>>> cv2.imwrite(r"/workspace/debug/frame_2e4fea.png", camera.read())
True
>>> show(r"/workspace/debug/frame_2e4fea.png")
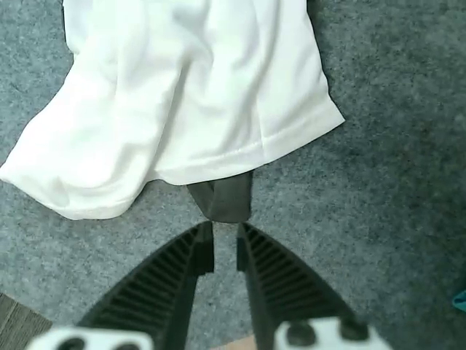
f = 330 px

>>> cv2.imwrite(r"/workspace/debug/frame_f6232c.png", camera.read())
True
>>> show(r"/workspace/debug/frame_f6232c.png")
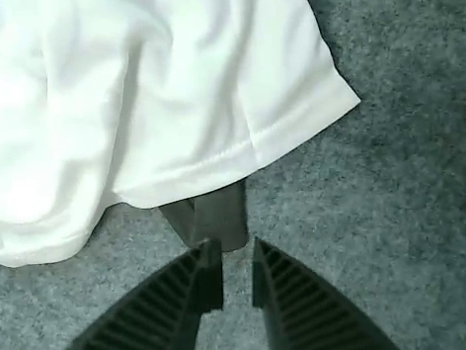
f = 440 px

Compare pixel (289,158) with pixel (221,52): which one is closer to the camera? pixel (221,52)
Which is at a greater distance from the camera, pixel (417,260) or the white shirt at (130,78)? pixel (417,260)
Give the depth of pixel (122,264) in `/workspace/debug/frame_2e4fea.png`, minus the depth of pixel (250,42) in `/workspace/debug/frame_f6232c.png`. 0.048 meters
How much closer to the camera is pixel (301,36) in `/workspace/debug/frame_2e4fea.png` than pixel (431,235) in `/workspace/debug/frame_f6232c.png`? 0.034 meters
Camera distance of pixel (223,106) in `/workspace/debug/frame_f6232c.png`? 0.221 meters
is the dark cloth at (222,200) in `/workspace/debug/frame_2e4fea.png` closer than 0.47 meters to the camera yes
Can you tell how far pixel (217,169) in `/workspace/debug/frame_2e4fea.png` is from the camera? 0.236 meters
